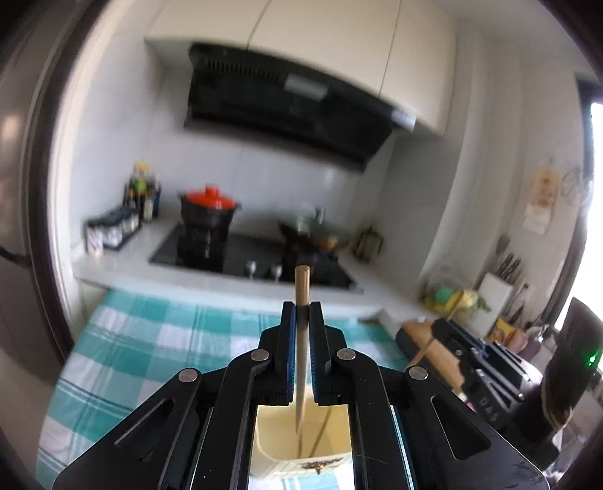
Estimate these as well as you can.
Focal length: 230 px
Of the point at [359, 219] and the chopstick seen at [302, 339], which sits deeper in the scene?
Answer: point at [359, 219]
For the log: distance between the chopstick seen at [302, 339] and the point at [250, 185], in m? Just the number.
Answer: 1.048
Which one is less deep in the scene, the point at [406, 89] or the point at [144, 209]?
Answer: point at [406, 89]
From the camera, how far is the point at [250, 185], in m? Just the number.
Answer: 1.079
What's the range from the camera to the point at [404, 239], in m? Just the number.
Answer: 1.029
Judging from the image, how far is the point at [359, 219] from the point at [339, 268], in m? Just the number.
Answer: 0.408
